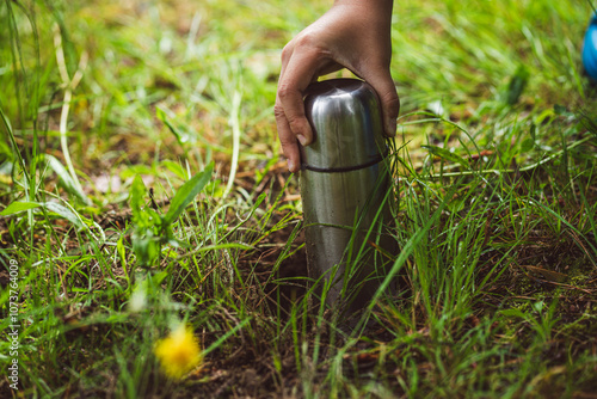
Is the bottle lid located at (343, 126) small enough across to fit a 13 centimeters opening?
yes
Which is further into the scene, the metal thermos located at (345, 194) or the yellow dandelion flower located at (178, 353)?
the metal thermos
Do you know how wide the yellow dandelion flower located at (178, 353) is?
3.4 centimeters
